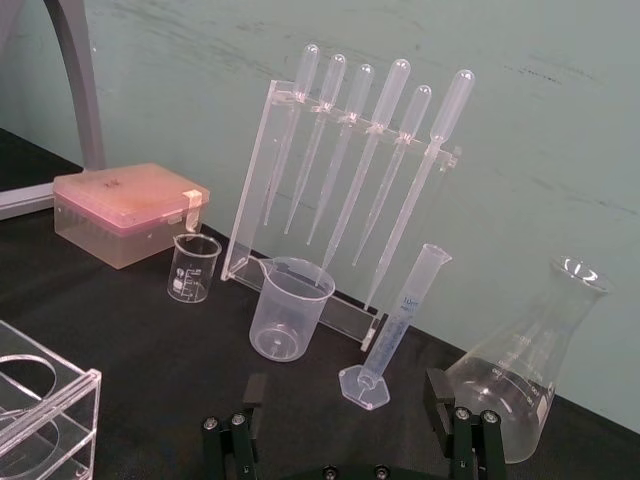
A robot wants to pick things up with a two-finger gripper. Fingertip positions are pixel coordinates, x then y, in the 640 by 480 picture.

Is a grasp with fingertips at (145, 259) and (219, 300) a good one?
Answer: Yes

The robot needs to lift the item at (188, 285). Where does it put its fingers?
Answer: [[164, 256], [222, 290]]

